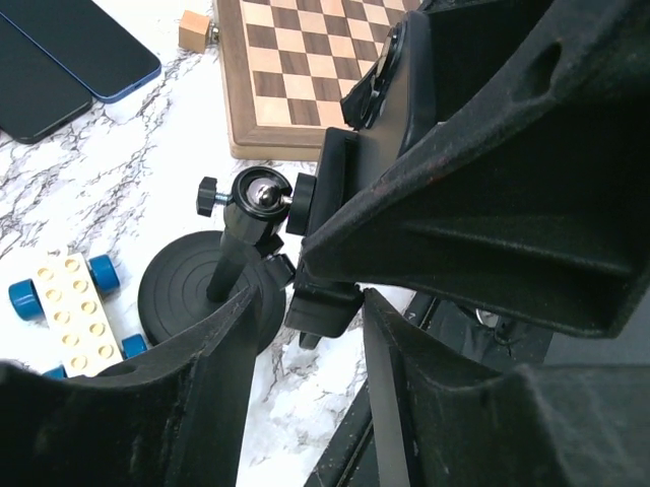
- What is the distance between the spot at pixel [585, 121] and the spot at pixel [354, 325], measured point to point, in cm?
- Close to 30.0 centimeters.
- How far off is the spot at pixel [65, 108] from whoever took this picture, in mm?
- About 327 millimeters from the camera.
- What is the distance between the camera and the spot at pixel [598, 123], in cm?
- Somewhere near 6.5 centimeters.
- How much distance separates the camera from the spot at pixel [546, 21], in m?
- Estimated at 0.061 meters.
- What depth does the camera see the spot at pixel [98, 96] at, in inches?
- It's 13.5 inches away.
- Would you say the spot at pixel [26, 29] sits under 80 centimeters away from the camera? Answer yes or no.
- Yes
